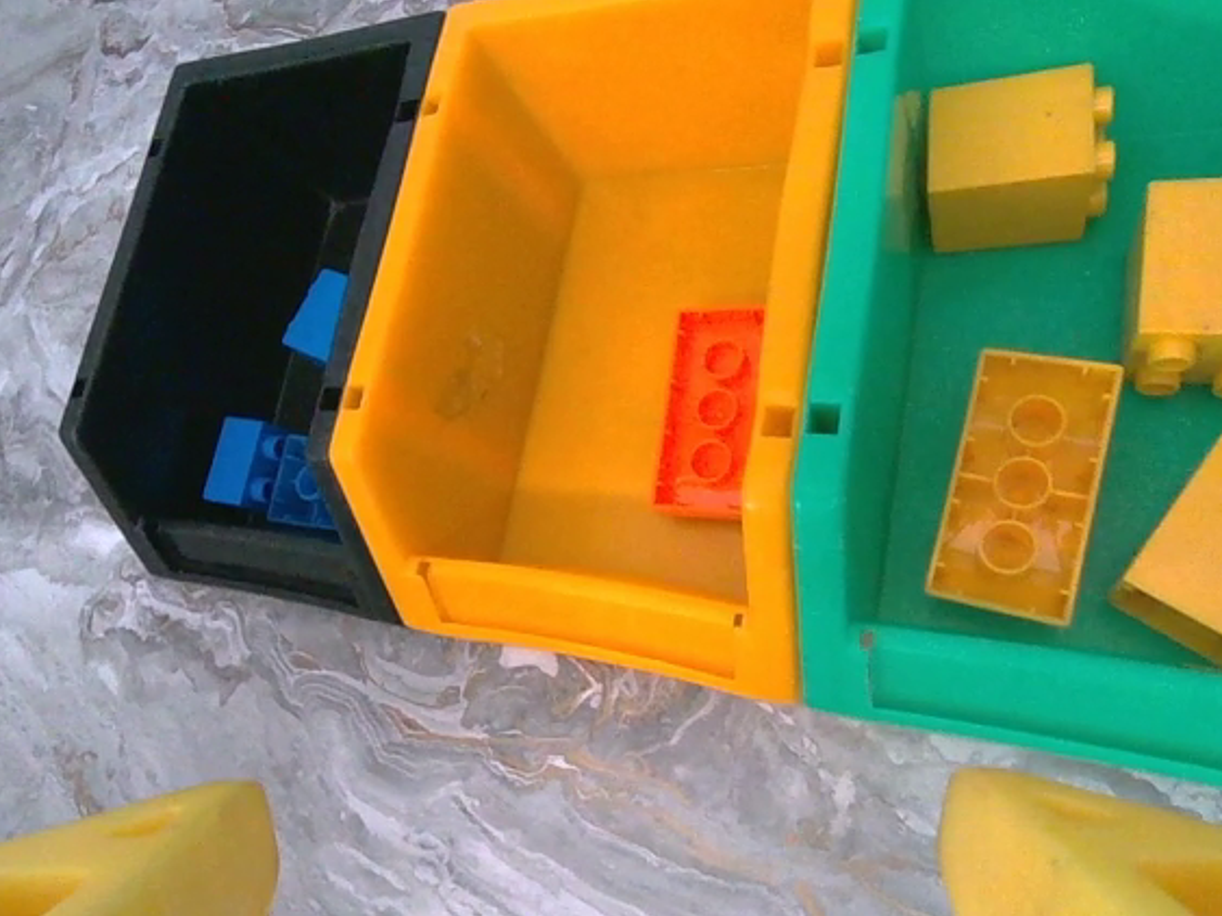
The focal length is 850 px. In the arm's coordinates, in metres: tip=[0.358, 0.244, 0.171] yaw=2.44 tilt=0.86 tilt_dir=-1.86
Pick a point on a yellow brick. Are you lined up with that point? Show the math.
Yellow brick: pixel (1021, 157)
Spot straight below the gripper: (851, 794)
Error right in the image ≈ 0.066 m
Error up in the image ≈ 0.150 m
Image right, in the arm's axes = (cos(yaw), sin(yaw)) = (cos(2.44), sin(2.44)) = (-0.764, 0.645)
Image up, in the arm's axes = (-sin(yaw), cos(yaw)) = (-0.645, -0.764)
Move = error right * image right + error up * image up = 0.066 * (-0.764, 0.645) + 0.150 * (-0.645, -0.764) = (-0.147, -0.072) m
Goal = tip + move = (0.358, 0.244) + (-0.147, -0.072) = (0.211, 0.172) m
Length of the move = sqrt((-0.147)^2 + (-0.072)^2) = 0.164 m
Lined up (within 0.02 m)? 0.164 >= 0.02, so no
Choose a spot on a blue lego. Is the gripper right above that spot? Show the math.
Blue lego: pixel (307, 337)
Spot straight below the gripper: (851, 794)
Error right in the image ≈ -0.164 m
Error up in the image ≈ 0.156 m
Image right, in the arm's axes = (cos(yaw), sin(yaw)) = (cos(2.44), sin(2.44)) = (-0.764, 0.645)
Image up, in the arm's axes = (-sin(yaw), cos(yaw)) = (-0.645, -0.764)
Move = error right * image right + error up * image up = -0.164 * (-0.764, 0.645) + 0.156 * (-0.645, -0.764) = (0.025, -0.225) m
Goal = tip + move = (0.358, 0.244) + (0.025, -0.225) = (0.383, 0.019) m
Length of the move = sqrt(0.025^2 + (-0.225)^2) = 0.226 m
Lined up (within 0.02 m)? 0.226 >= 0.02, so no
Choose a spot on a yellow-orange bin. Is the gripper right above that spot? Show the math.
Yellow-orange bin: pixel (621, 163)
Spot straight below the gripper: (851, 794)
Error right in the image ≈ -0.049 m
Error up in the image ≈ 0.205 m
Image right, in the arm's axes = (cos(yaw), sin(yaw)) = (cos(2.44), sin(2.44)) = (-0.764, 0.645)
Image up, in the arm's axes = (-sin(yaw), cos(yaw)) = (-0.645, -0.764)
Move = error right * image right + error up * image up = -0.049 * (-0.764, 0.645) + 0.205 * (-0.645, -0.764) = (-0.095, -0.188) m
Goal = tip + move = (0.358, 0.244) + (-0.095, -0.188) = (0.263, 0.056) m
Length of the move = sqrt((-0.095)^2 + (-0.188)^2) = 0.211 m
Lined up (within 0.02 m)? 0.211 >= 0.02, so no
